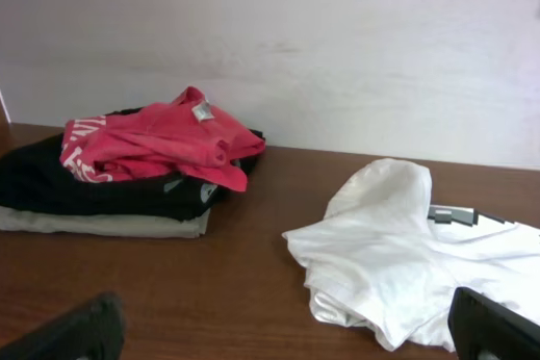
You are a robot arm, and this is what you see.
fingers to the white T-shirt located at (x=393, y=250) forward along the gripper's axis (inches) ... 7.8
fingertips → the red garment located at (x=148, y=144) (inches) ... 14.1
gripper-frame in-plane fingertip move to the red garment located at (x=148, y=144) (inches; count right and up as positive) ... (-6.6, -2.2)
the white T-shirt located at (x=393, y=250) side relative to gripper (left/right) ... right
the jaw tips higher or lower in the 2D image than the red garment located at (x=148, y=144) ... lower
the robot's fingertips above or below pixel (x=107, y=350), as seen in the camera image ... above
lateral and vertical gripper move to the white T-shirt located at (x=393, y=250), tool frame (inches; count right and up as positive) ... (4.0, -5.0)
